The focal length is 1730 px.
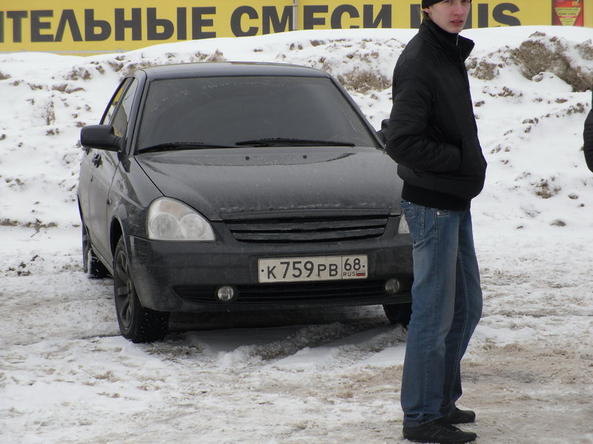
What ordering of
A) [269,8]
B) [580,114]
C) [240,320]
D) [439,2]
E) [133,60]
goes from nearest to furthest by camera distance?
[439,2] → [240,320] → [580,114] → [133,60] → [269,8]

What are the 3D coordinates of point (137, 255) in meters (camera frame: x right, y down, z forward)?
(-0.79, 0.17, 8.63)

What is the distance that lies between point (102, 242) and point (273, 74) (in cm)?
159

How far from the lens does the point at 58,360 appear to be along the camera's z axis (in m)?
8.53

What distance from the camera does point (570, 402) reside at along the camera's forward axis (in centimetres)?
720

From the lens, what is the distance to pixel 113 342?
9.18m

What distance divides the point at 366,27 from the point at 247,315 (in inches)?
1049

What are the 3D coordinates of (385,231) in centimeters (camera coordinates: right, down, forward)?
(45, 5, 872)

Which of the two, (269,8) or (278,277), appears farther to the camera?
(269,8)

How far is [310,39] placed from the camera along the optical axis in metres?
26.9

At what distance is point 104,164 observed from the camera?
10.9 metres

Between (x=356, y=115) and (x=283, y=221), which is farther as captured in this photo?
(x=356, y=115)

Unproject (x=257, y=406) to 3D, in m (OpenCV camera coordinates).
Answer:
(-0.16, 0.76, 7.13)

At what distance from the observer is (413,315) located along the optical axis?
20.5 feet

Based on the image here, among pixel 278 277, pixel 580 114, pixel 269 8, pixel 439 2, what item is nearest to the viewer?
pixel 439 2

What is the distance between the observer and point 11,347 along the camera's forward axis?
9047 millimetres

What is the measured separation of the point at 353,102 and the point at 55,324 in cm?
254

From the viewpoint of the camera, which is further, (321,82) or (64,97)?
(64,97)

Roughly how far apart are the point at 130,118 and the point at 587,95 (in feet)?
43.4

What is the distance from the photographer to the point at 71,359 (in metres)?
8.54

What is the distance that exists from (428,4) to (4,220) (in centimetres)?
1188

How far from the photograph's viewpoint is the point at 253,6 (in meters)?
37.3

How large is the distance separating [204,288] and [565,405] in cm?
214
